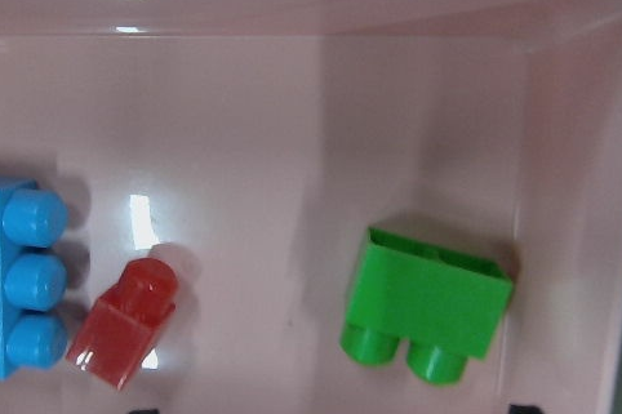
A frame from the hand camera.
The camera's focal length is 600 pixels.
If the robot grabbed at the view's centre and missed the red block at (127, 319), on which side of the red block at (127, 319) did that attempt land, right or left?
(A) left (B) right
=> B
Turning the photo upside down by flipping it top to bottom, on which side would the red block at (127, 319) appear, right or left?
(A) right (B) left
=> B
